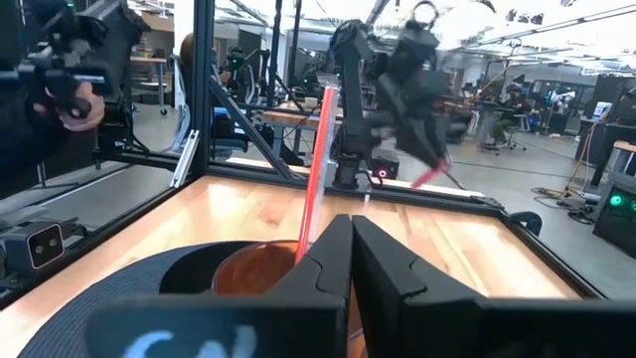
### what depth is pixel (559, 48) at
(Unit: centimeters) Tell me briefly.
The distance between the lens and pixel (559, 48) is 438.0 centimeters.

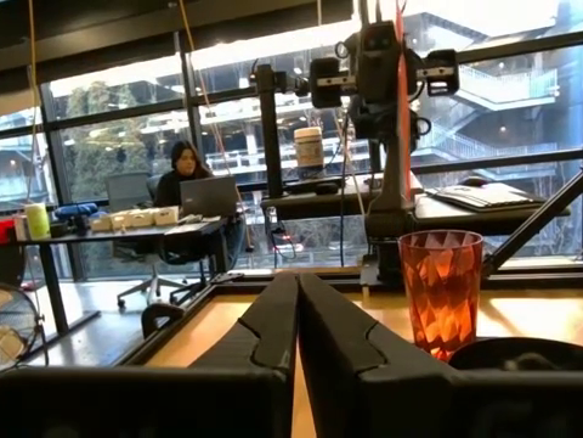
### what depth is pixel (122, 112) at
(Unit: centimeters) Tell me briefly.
The distance between the lens and pixel (122, 112) is 356.2 centimeters.

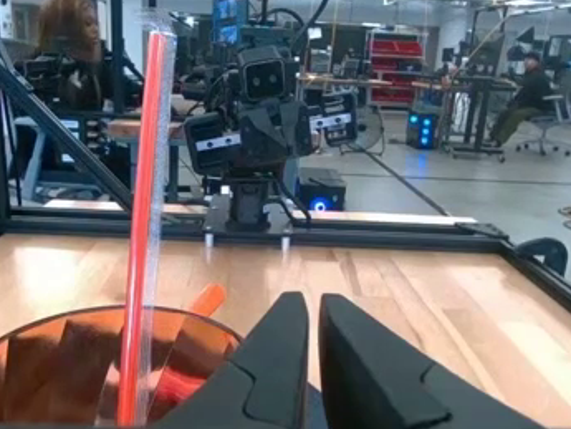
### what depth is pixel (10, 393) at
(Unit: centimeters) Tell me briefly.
The distance between the lens and pixel (10, 393) is 17.7 centimeters.

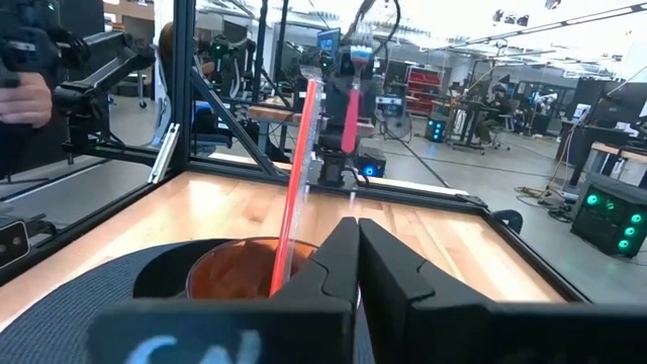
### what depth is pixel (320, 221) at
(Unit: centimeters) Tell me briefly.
The distance between the lens and pixel (320, 221) is 64.7 centimeters.

